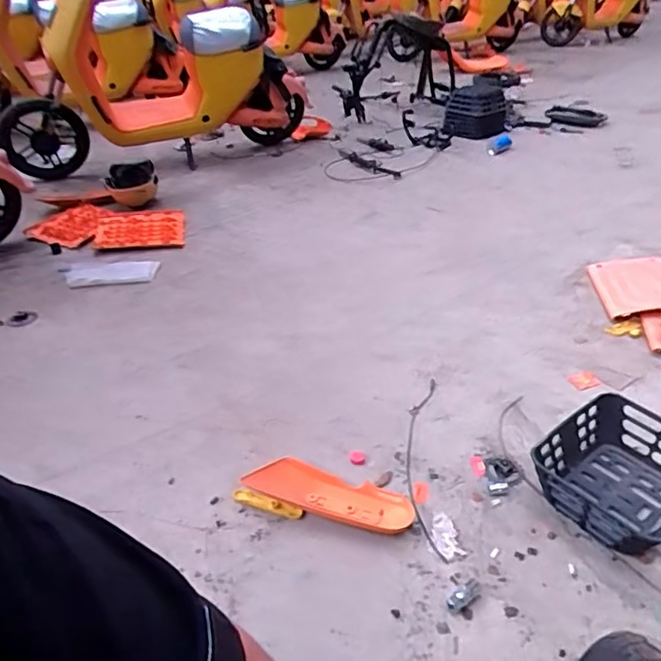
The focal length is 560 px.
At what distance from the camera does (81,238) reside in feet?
7.207

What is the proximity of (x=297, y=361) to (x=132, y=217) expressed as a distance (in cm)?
109.5

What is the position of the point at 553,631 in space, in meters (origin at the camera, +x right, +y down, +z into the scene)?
(0.389, 0.525, 0.975)

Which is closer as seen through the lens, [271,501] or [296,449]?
[271,501]

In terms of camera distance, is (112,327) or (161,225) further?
(161,225)

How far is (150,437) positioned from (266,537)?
0.407 metres

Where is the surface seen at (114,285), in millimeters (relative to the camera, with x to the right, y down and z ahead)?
(-756, -158, 1953)

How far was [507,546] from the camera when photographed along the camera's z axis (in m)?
1.111

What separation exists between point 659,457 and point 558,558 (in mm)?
396

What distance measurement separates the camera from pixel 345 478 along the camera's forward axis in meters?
1.259

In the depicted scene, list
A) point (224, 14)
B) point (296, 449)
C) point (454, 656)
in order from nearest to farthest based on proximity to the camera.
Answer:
point (454, 656), point (296, 449), point (224, 14)

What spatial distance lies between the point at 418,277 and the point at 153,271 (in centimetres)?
96.4

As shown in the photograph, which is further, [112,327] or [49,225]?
[49,225]

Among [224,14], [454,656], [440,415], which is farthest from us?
[224,14]

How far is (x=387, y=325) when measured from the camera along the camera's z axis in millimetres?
1771

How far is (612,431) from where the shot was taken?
1.339 meters

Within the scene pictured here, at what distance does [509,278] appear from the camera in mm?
2063

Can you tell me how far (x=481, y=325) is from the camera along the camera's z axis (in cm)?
176.9

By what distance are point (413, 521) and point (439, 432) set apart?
303mm

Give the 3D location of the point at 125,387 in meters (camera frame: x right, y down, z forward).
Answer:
(-0.547, 0.153, 1.495)

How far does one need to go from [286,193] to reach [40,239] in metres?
1.103

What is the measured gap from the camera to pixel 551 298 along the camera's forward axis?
1.955 meters

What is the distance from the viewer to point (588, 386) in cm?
154.4
